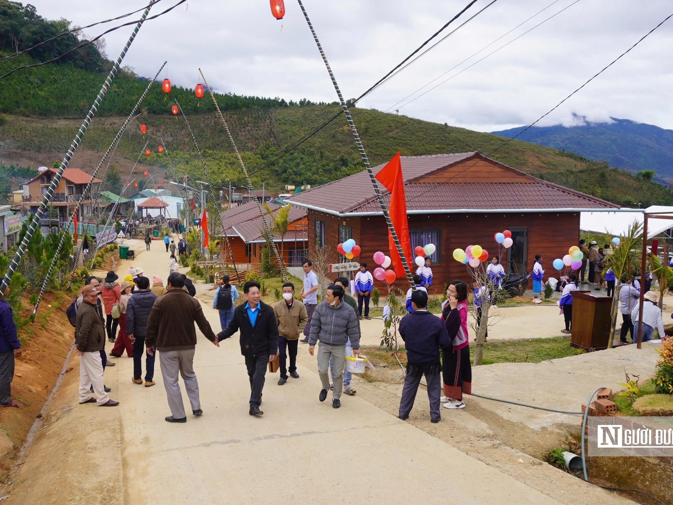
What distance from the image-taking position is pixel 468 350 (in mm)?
7279

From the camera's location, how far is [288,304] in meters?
8.75

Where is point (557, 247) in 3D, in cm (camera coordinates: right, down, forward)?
(879, -22, 2252)

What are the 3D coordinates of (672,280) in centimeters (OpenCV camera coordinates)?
(651, 54, 1108)

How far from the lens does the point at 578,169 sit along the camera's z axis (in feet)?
233

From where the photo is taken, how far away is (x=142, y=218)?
69525 millimetres

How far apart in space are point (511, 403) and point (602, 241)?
2260cm

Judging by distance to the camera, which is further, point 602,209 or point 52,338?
point 602,209

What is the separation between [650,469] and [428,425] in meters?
2.34

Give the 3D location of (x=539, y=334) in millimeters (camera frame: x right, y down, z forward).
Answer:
(5051, 2037, 14096)

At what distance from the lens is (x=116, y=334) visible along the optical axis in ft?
40.3

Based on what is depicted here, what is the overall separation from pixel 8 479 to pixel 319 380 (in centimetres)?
467

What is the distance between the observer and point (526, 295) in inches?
818

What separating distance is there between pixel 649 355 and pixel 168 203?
6624 centimetres

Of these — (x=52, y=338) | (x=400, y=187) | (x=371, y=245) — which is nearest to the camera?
(x=400, y=187)

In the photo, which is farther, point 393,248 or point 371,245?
point 371,245

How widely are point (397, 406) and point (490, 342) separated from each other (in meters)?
6.13

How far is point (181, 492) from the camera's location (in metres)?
5.00

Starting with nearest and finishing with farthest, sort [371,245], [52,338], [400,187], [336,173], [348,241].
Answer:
1. [400,187]
2. [52,338]
3. [348,241]
4. [371,245]
5. [336,173]

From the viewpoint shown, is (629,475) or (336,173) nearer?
(629,475)

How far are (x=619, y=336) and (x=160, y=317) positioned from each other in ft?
34.7

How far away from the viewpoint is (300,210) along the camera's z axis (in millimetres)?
31262

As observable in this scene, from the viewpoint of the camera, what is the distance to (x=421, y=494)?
505cm
